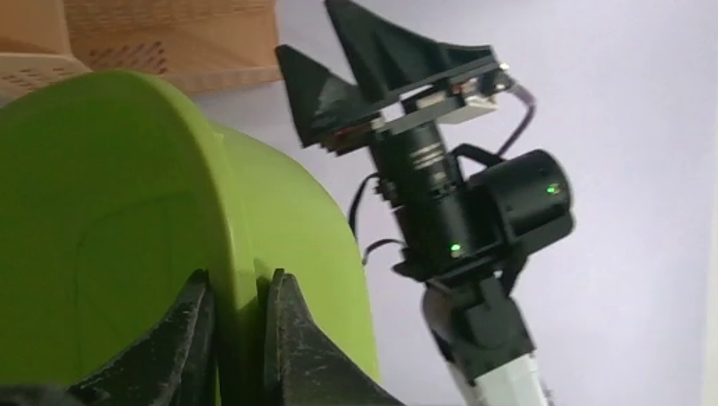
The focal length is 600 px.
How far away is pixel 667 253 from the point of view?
0.936 m

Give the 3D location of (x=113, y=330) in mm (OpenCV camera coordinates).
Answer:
(-85, 44, 197)

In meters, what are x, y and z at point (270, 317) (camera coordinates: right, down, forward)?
(-0.016, 0.021, 0.108)

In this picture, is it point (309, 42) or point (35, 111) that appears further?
point (309, 42)

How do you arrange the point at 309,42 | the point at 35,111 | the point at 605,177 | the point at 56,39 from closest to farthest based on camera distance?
1. the point at 35,111
2. the point at 56,39
3. the point at 309,42
4. the point at 605,177

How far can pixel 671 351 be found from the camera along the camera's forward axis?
3.186 ft

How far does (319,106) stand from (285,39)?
270 mm

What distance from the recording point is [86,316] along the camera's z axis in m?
0.197

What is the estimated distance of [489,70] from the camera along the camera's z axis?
1.490ft

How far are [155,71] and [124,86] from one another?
0.562 meters

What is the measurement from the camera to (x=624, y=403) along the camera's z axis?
963 mm

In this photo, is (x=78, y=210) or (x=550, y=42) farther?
(x=550, y=42)

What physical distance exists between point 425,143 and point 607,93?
0.505 metres

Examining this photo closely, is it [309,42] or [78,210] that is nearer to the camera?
[78,210]

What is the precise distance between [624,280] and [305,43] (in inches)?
22.48

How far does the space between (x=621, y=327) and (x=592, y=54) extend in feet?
1.302

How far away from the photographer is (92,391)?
0.070 metres

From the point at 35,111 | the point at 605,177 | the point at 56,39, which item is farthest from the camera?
the point at 605,177

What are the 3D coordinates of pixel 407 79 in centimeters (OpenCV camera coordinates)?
(3.1, -8.3, 41.7)

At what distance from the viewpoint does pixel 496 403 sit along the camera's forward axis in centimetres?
47.3

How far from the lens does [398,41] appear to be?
1.368 feet

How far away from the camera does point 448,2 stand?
77.5 cm

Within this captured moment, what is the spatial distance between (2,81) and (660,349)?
0.951 meters
